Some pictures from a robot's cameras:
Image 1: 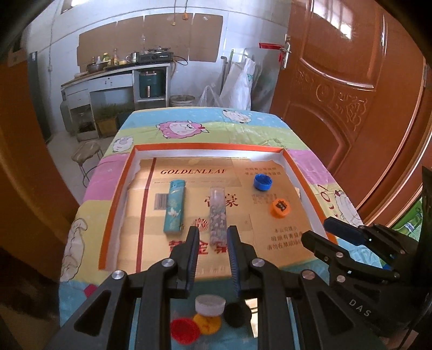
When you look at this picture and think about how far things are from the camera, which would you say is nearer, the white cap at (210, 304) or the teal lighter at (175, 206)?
the white cap

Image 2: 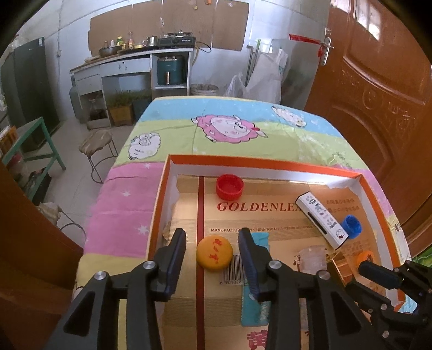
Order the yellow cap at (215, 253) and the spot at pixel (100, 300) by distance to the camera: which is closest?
the spot at pixel (100, 300)

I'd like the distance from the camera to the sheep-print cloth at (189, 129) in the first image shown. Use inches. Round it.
16 inches

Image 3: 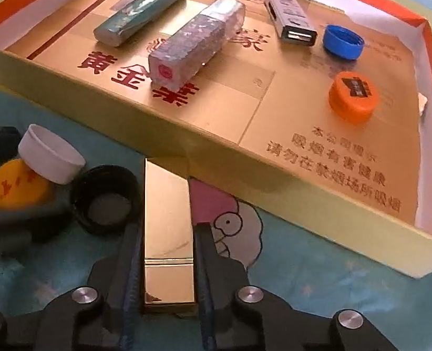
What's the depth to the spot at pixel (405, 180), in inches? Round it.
6 inches

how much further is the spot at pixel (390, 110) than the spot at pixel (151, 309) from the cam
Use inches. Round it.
3 inches

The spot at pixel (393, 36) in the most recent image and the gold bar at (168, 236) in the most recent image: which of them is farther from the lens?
the spot at pixel (393, 36) in the most recent image

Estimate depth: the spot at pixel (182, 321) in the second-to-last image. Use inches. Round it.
4 inches

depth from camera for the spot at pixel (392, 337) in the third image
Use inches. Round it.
4 inches

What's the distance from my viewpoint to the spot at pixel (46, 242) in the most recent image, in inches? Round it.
5 inches

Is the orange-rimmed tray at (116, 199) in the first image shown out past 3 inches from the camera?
yes

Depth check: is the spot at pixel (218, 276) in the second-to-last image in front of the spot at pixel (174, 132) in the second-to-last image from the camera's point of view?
yes

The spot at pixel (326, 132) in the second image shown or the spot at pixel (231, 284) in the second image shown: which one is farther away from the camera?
the spot at pixel (326, 132) in the second image shown

